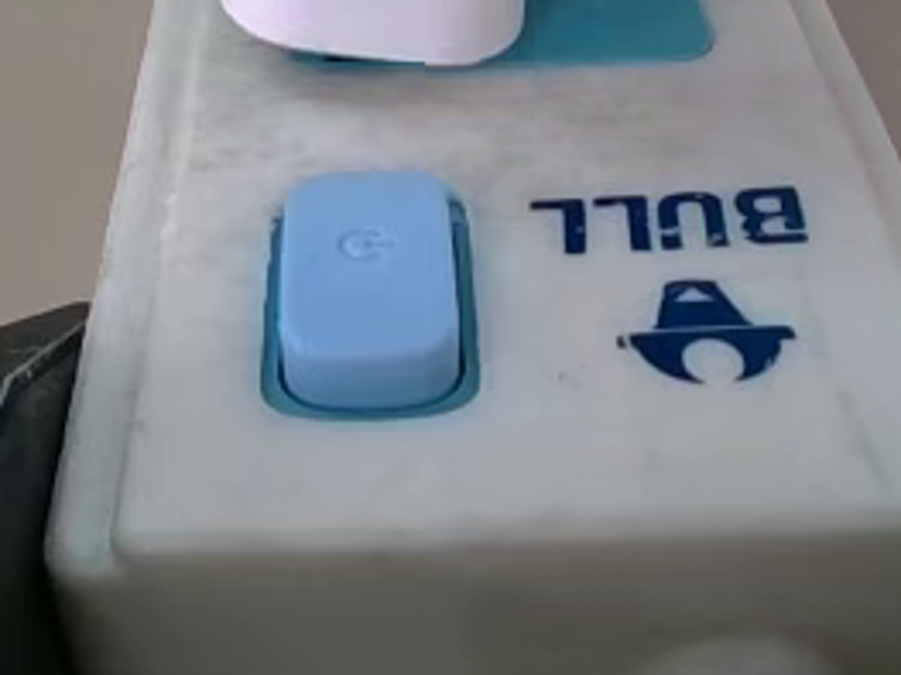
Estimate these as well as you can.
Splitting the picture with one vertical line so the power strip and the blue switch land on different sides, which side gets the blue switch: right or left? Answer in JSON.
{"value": "left"}
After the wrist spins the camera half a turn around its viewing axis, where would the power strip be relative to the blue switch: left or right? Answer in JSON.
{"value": "left"}
